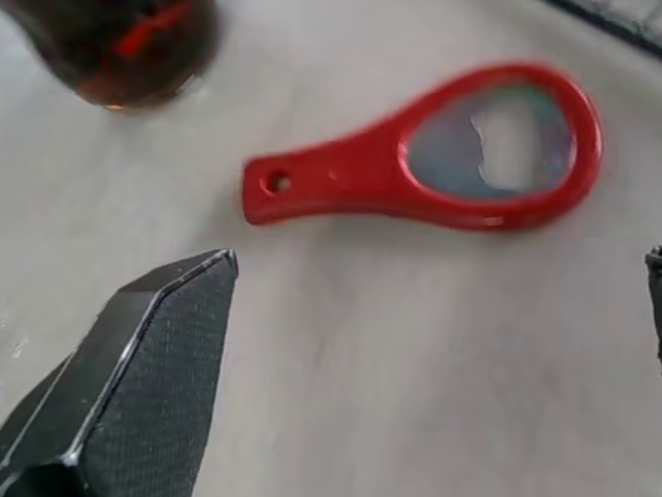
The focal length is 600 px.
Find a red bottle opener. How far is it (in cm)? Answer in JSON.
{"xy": [413, 164], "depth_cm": 15.0}
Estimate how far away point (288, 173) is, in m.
0.156
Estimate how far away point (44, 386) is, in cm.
6.4
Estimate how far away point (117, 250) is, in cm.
16.9
